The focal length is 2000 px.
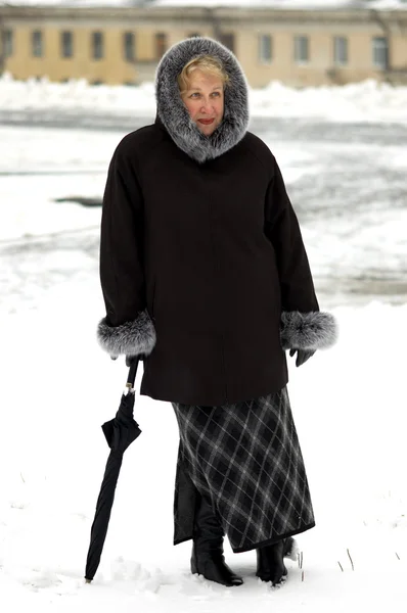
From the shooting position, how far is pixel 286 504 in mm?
6149

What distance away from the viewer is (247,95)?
6.06m

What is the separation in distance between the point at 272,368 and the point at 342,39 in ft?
110

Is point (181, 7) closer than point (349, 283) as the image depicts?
No

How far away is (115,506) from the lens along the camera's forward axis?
797cm

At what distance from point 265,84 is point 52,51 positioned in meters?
5.07

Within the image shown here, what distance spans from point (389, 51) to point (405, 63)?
0.55 metres

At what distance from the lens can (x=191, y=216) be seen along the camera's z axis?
5.86 m

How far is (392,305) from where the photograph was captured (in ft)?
48.5

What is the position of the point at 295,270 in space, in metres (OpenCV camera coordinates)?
(0.28, -0.11, 6.18)

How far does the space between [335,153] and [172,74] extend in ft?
65.8

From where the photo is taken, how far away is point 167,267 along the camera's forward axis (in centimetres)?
593

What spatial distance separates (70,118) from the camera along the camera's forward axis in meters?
33.5

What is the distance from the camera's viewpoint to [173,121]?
19.1ft

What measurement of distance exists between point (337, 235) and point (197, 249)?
1291cm

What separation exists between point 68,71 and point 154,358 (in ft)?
115

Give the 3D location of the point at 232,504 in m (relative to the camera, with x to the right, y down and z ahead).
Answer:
(0.09, 0.60, 6.06)

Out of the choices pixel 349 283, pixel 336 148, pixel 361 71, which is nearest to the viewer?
pixel 349 283

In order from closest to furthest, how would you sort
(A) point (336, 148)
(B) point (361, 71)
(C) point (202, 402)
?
(C) point (202, 402), (A) point (336, 148), (B) point (361, 71)

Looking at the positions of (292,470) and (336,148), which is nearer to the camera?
(292,470)

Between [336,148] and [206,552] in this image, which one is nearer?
[206,552]

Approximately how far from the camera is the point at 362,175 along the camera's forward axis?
923 inches

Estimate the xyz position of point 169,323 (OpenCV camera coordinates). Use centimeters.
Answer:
(-10, 5, 601)
